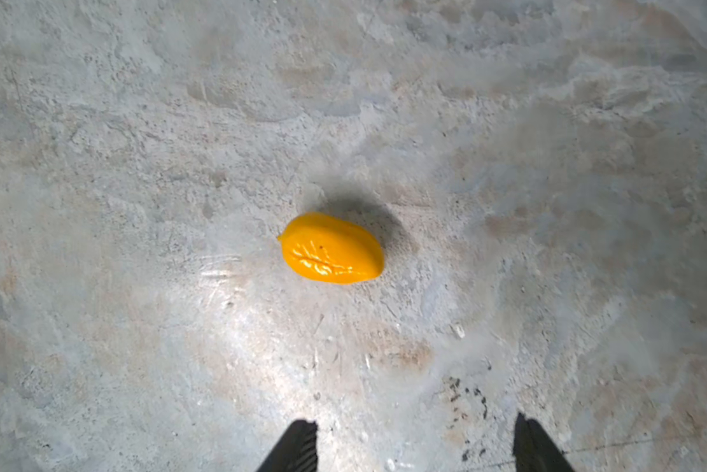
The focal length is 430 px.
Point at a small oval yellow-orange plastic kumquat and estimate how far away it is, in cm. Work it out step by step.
Location: (330, 249)
Endpoints: (281, 234), (383, 269)
Size in pixels = sqrt((383 - 281)**2 + (269 - 234)**2) = 108 px
Real size ~ 3.9 cm
Depth = focal length * real size / size in pixels = 430 * 3.9 / 108 = 15.5 cm
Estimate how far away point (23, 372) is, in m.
0.185
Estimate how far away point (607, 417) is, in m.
0.166
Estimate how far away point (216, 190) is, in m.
0.177
